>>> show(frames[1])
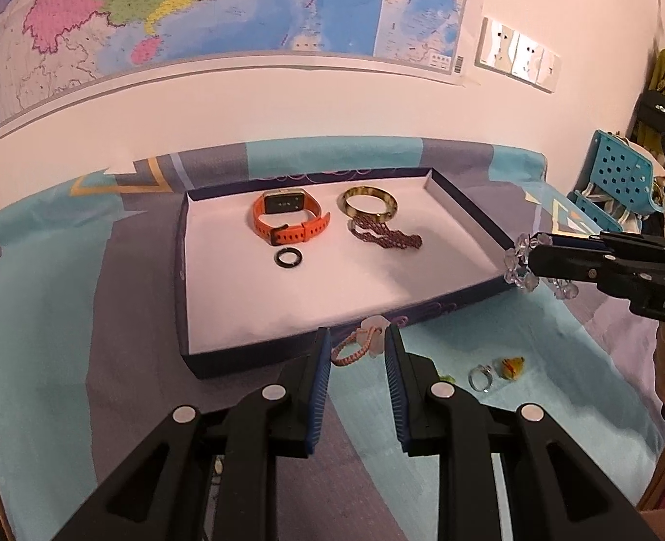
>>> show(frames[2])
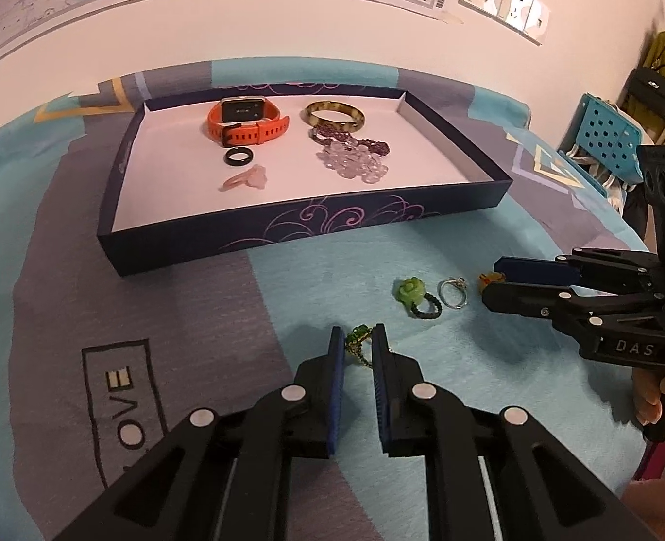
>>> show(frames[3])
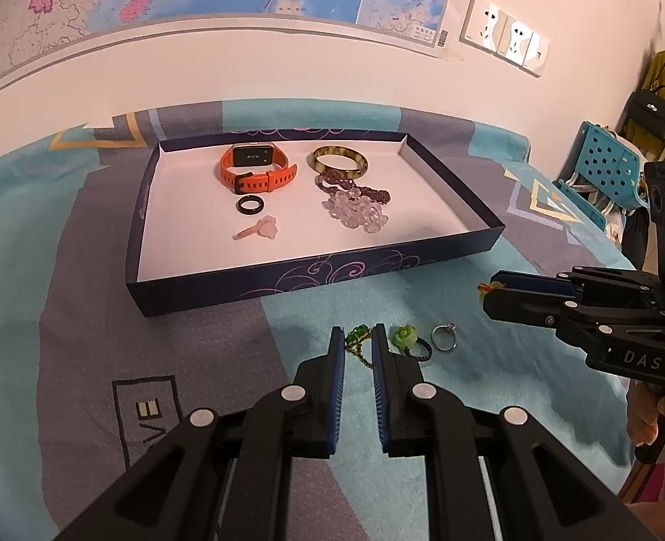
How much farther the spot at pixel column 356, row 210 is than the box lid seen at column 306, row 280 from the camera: 0.062 m.
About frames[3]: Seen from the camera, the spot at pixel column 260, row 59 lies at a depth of 0.288 m.
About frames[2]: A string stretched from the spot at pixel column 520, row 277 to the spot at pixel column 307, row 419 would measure 0.162 m.
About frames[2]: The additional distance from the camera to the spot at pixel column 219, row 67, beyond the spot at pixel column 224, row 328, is 0.131 m.
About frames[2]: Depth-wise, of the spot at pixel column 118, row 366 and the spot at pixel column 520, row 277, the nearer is the spot at pixel column 118, row 366.
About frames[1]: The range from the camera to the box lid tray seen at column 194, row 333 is 0.192 m.
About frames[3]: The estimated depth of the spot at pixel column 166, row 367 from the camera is 0.143 m.
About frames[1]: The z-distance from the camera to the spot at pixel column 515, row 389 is 0.179 m.
